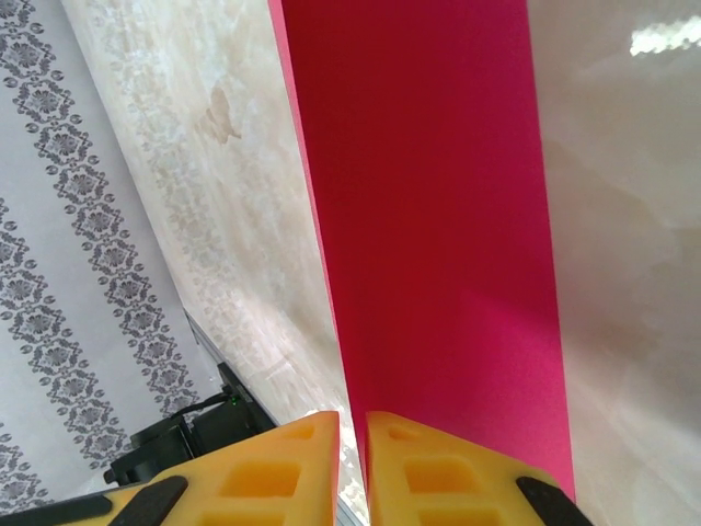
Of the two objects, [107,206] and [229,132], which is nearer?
[229,132]

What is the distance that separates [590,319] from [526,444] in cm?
3.4

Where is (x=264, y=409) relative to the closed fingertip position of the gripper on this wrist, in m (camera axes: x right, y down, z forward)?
(-0.092, 0.113, 0.358)

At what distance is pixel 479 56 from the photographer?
7.5cm

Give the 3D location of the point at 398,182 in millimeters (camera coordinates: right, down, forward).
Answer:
(8, -15, 77)

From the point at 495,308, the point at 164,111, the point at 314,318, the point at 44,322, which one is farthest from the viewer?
the point at 44,322

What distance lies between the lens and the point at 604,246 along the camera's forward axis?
3.08 inches

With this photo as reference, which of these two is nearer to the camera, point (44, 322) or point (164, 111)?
point (164, 111)

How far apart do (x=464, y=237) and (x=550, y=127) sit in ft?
0.082

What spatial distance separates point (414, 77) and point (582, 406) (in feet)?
0.260

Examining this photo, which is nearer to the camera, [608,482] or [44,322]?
[608,482]

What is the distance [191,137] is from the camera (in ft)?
0.939

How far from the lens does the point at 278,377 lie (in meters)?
0.339

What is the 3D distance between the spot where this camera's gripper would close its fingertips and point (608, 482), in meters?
0.061

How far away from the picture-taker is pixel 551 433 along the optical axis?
10.1 centimetres

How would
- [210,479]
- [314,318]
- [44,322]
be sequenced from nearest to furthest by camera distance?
[210,479] → [314,318] → [44,322]

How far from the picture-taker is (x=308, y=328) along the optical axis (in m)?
0.234

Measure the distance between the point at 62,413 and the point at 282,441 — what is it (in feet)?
2.509

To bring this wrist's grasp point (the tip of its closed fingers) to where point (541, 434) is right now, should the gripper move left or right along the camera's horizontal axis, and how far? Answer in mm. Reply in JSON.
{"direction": "right", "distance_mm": 44}

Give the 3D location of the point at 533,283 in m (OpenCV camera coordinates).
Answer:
(0.038, 0.003, 0.089)

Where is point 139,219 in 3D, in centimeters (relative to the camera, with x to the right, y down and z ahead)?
(-33.2, -7.5, 67.3)

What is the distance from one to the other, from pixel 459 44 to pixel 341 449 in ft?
0.797

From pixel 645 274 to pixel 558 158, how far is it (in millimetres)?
26

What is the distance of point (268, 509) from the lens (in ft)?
0.188

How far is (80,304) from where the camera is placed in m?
0.656

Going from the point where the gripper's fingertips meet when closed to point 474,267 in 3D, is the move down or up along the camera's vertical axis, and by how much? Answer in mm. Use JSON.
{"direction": "up", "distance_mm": 35}

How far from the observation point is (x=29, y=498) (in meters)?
0.674
